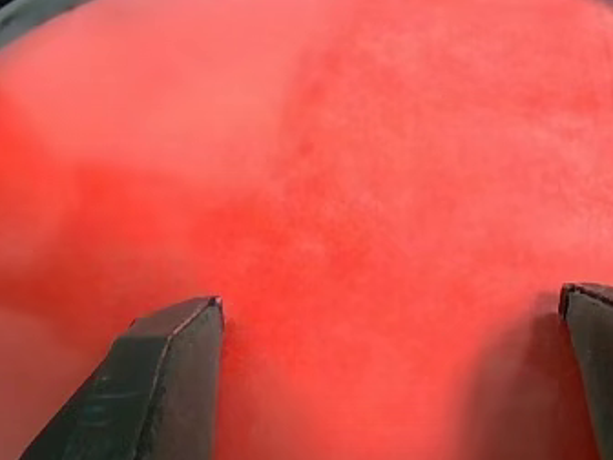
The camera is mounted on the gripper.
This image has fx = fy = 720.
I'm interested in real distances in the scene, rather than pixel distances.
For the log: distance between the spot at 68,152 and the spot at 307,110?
roughly 4.4 cm
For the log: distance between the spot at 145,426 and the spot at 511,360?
roughly 5.9 cm
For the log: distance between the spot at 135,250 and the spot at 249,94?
roughly 3.7 cm
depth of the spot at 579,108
It's about 12.9 cm away.
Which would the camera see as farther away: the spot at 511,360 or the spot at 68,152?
That would be the spot at 68,152.
